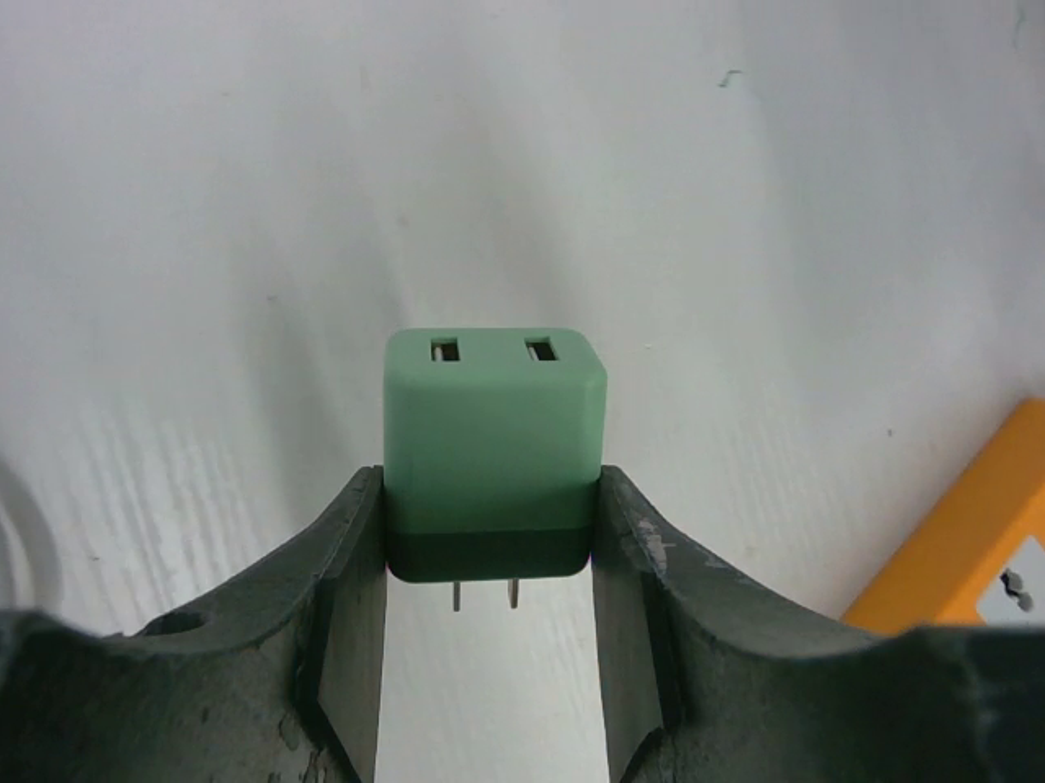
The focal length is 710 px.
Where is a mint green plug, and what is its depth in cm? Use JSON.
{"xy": [495, 392], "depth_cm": 12.4}
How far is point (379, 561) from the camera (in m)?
0.120
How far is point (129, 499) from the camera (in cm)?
18.1
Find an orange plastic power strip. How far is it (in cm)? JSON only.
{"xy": [1019, 553], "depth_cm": 22.7}
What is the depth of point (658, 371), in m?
0.226
